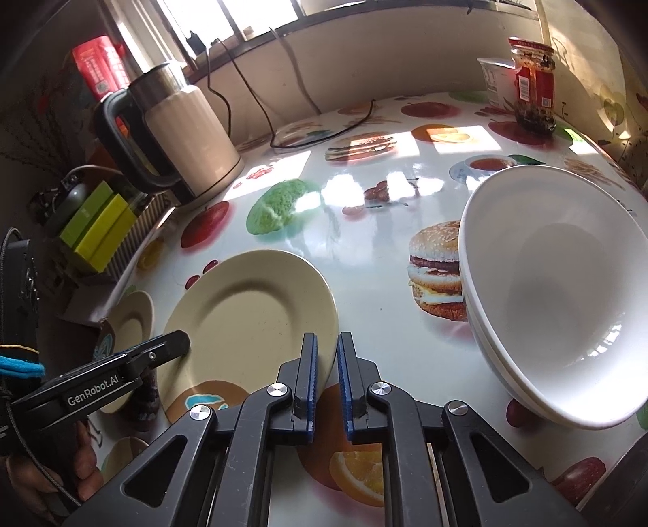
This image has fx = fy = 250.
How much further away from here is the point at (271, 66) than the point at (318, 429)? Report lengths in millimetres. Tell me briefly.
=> The point at (271, 66) is 266 mm farther back.
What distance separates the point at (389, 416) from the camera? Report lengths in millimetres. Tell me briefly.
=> Approximately 67 mm.
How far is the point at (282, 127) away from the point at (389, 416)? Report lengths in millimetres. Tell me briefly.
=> ~539 mm
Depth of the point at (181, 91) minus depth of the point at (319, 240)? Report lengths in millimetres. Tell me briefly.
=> Something like 38 mm.
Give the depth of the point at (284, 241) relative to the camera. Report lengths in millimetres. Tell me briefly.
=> Close to 217 mm.
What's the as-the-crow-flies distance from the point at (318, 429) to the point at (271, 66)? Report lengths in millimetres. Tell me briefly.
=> About 600 mm.
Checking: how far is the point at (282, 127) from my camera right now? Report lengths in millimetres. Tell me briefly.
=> It's 456 mm away.
